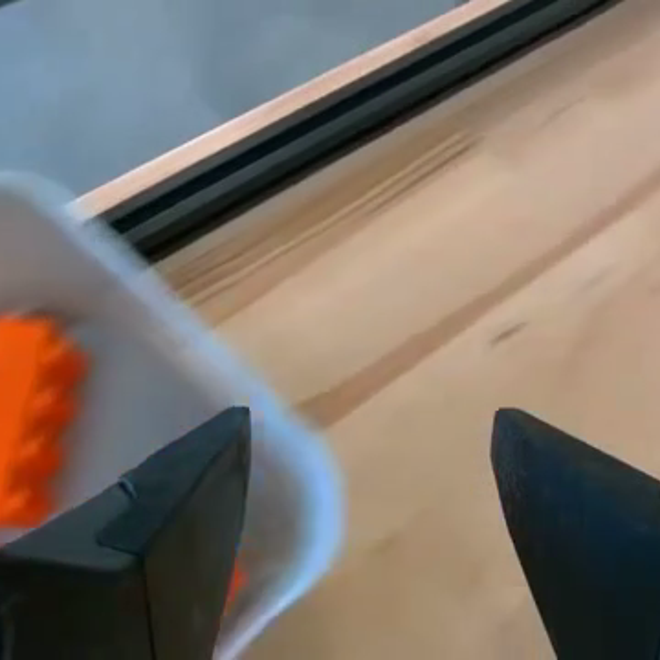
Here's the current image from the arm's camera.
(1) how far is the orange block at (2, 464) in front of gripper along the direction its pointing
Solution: 5.9 centimetres.
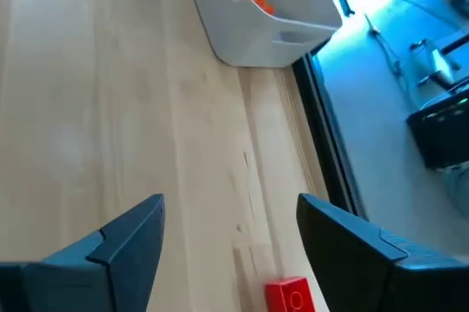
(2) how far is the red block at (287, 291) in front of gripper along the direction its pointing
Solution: 8.2 centimetres.
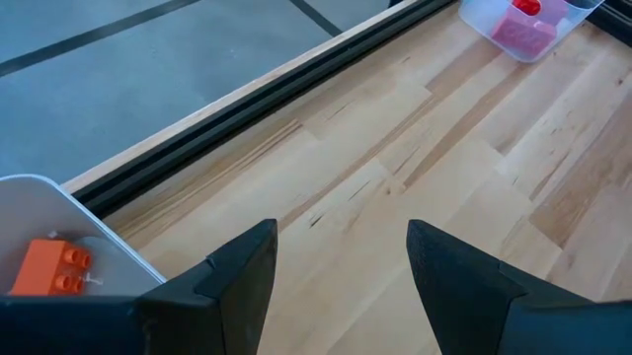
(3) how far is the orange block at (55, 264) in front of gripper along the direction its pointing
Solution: 7.0 centimetres.
